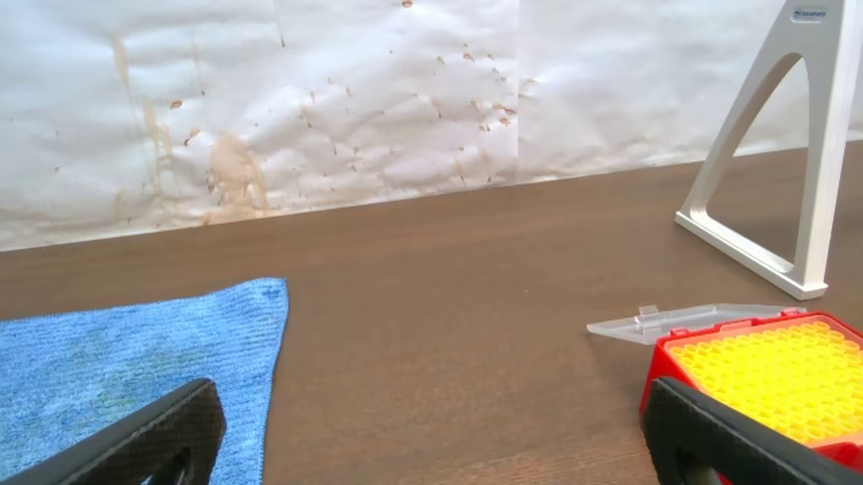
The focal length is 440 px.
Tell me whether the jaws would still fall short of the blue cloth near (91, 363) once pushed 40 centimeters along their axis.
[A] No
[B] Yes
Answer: A
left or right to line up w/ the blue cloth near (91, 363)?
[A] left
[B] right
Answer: A
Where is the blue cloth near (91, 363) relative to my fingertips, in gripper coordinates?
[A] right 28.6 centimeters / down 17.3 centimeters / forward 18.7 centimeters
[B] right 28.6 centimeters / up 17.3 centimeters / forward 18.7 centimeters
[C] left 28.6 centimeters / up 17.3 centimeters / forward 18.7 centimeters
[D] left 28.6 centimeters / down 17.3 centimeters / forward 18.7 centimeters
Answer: D
